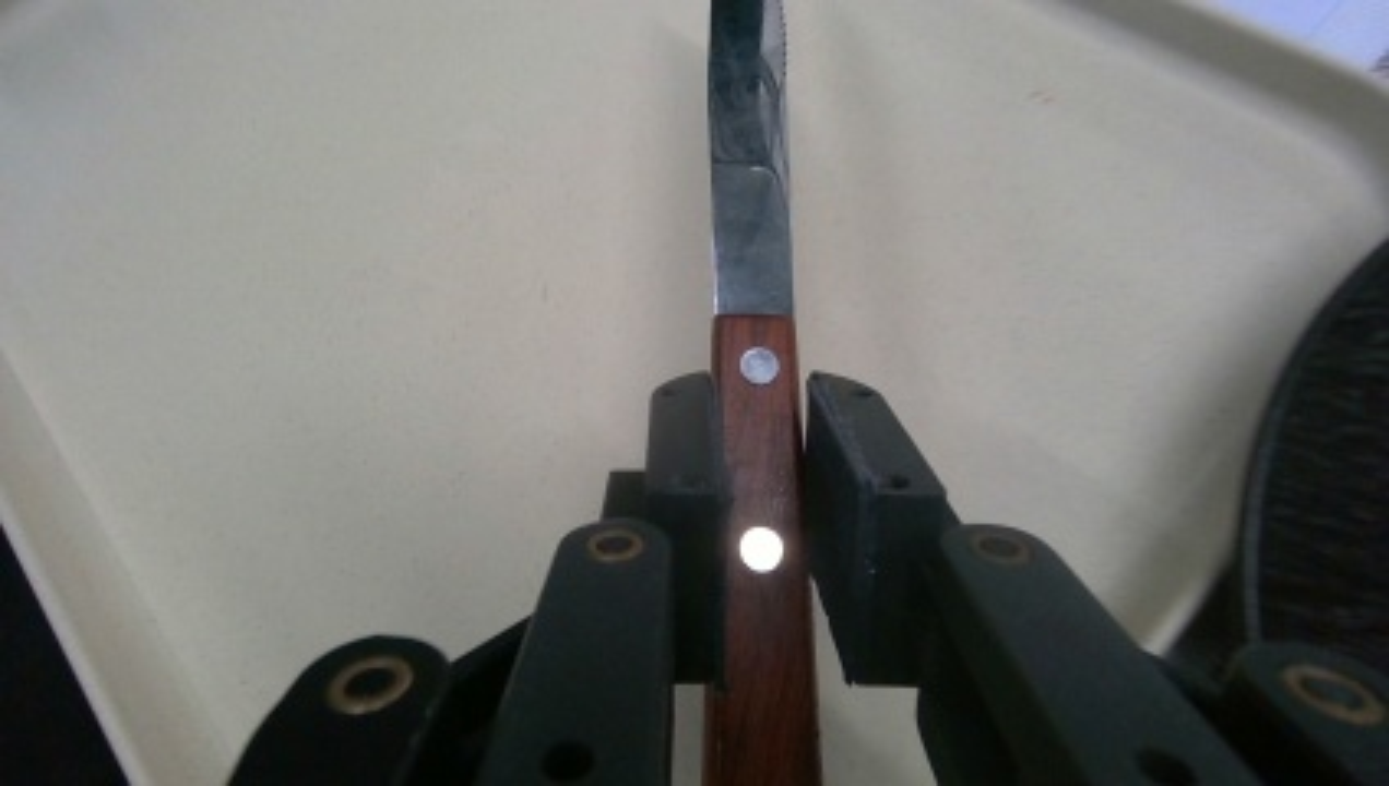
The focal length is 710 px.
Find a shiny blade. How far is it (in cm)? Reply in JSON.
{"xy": [755, 263], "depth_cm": 10.0}
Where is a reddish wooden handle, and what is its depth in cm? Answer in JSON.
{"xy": [758, 709], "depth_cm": 8.0}
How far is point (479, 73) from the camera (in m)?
0.203
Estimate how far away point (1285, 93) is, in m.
0.153
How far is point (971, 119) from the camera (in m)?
0.169
